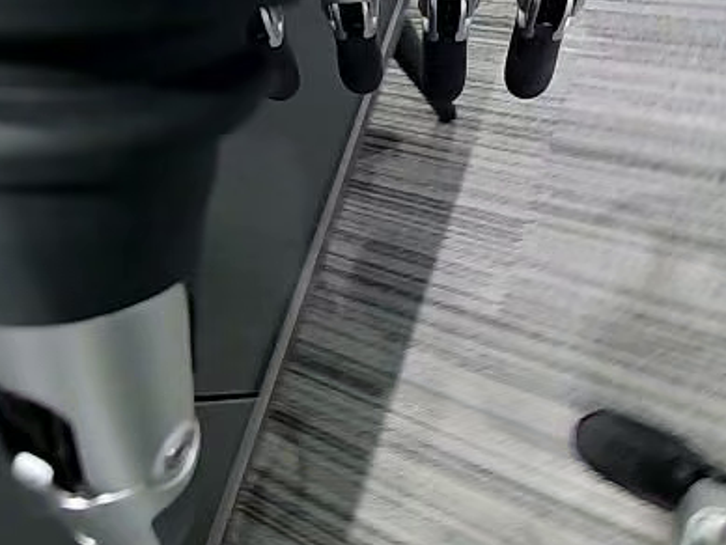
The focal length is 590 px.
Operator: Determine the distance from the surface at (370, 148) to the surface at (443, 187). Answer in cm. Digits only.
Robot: 11.0
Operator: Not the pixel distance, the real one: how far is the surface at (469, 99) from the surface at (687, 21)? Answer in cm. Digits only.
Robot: 23.5
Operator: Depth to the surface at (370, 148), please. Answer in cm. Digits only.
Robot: 70.5
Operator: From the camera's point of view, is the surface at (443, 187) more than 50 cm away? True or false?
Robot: True
